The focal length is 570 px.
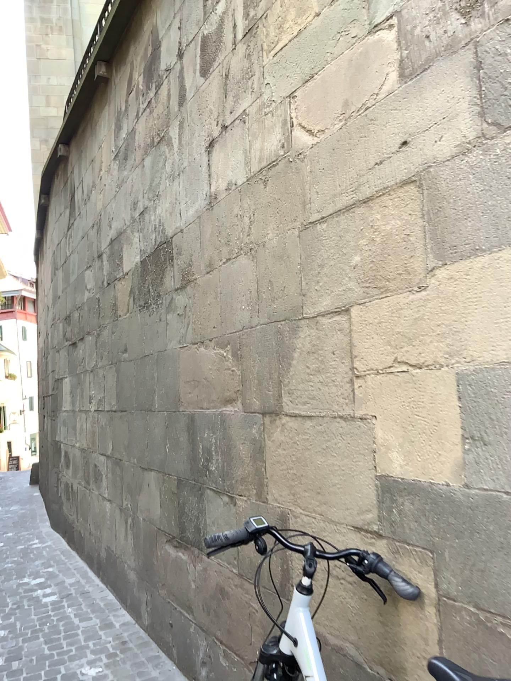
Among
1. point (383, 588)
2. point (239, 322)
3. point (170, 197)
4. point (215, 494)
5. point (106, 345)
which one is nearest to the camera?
point (383, 588)

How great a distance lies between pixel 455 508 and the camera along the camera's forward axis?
1437mm

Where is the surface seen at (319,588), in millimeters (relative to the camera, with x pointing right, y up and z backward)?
(211, -836, -1916)

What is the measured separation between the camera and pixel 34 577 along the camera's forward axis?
4.83 metres

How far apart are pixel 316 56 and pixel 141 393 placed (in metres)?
2.37

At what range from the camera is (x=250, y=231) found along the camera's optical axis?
238cm

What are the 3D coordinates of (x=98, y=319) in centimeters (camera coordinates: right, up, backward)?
(-130, 16, -471)

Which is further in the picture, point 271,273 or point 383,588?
point 271,273

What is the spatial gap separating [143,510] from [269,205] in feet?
7.35

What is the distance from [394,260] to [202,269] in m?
1.35

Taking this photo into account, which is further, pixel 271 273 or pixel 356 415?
pixel 271 273

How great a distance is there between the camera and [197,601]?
2.83m

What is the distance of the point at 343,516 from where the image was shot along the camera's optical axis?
5.97 feet

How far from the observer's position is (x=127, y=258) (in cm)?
391

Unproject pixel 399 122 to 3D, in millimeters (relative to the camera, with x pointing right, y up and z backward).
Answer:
(411, 623, -1646)

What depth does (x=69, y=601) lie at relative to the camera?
166 inches

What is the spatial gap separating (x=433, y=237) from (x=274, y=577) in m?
1.40

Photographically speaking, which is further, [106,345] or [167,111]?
[106,345]

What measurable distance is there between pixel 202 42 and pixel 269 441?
2.03m

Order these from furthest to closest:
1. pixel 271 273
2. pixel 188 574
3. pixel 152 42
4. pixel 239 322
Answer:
pixel 152 42, pixel 188 574, pixel 239 322, pixel 271 273

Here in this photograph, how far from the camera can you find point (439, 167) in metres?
1.51

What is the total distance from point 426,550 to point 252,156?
164 centimetres

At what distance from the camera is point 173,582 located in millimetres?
3125
